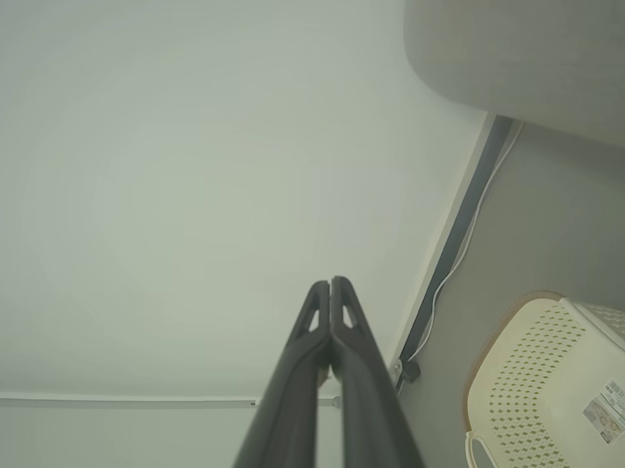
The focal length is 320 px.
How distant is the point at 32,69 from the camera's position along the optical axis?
560mm

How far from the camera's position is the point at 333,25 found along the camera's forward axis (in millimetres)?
598

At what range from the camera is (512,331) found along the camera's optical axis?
43.7 cm

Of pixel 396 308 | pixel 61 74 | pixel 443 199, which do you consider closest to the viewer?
pixel 61 74

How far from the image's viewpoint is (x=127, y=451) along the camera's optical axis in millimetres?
833

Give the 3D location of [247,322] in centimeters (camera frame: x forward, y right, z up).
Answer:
(84.7, -17.2, -23.4)

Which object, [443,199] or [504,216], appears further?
[443,199]

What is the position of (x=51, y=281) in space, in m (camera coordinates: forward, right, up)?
(0.728, -0.585, -0.106)

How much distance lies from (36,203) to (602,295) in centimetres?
101.6

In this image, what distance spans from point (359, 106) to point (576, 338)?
1.812 feet

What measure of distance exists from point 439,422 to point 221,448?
61.3cm

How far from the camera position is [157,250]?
733 millimetres

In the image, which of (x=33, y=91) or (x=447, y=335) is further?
(x=447, y=335)

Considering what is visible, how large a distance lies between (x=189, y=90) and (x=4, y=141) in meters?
0.35

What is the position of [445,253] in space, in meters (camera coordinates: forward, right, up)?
(0.826, 0.348, -0.052)

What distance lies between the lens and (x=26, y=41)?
0.54 meters

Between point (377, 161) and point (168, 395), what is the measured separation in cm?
86.6

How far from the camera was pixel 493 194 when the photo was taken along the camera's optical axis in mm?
725

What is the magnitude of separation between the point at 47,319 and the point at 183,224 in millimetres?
422

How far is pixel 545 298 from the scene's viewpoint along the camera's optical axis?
391mm

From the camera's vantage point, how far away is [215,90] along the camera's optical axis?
0.62m

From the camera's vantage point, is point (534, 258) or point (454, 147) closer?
point (534, 258)

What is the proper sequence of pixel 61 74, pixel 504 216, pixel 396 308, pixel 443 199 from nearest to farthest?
1. pixel 61 74
2. pixel 504 216
3. pixel 443 199
4. pixel 396 308
